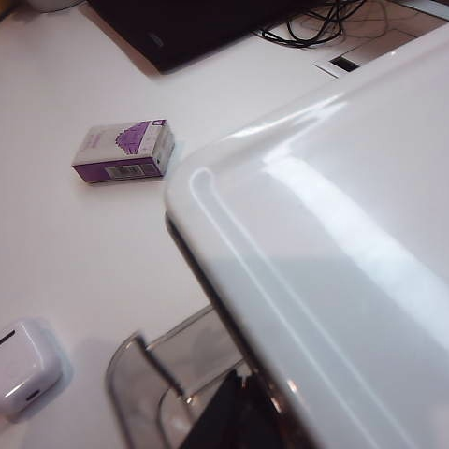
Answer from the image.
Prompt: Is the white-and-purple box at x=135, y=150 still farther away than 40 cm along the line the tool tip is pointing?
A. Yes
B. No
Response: B. No

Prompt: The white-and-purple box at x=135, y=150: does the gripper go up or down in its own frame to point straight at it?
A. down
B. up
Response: A. down

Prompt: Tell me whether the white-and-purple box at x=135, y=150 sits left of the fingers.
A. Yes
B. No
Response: A. Yes

